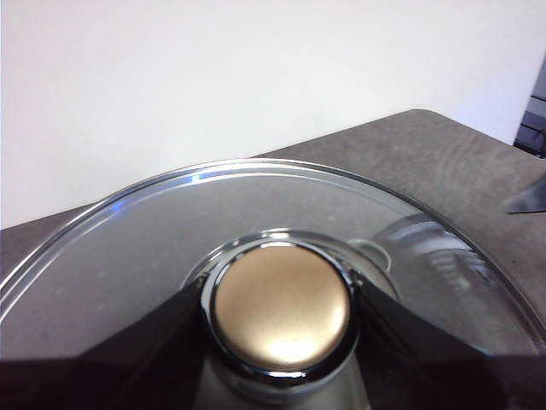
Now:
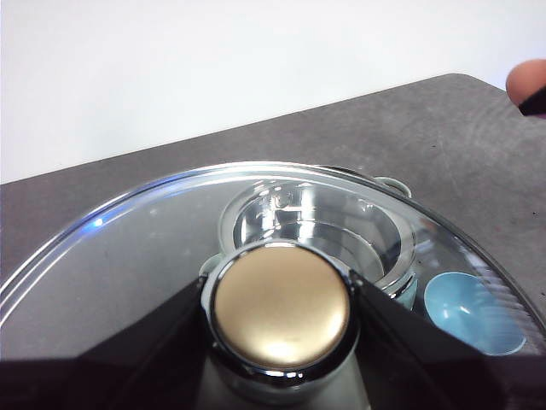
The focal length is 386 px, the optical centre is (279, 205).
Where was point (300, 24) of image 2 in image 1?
[261, 67]
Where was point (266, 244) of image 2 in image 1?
moved
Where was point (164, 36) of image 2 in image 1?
[112, 83]
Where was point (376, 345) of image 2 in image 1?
on the gripper
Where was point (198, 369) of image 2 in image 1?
on the gripper
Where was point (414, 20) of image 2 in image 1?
[375, 60]
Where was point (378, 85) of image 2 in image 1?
[343, 124]
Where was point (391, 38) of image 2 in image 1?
[353, 77]
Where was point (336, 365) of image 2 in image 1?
on the gripper
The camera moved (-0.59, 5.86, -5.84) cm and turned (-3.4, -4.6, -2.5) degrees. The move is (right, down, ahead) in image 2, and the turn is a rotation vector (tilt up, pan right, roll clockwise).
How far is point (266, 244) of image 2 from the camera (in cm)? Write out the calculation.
Same point in image 1: it moved, so can't triangulate
Estimated depth ≈ 11.4 cm
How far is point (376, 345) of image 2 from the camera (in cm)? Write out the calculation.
Same point in image 1: it moves with the camera, so can't triangulate
Estimated depth ≈ 9.7 cm
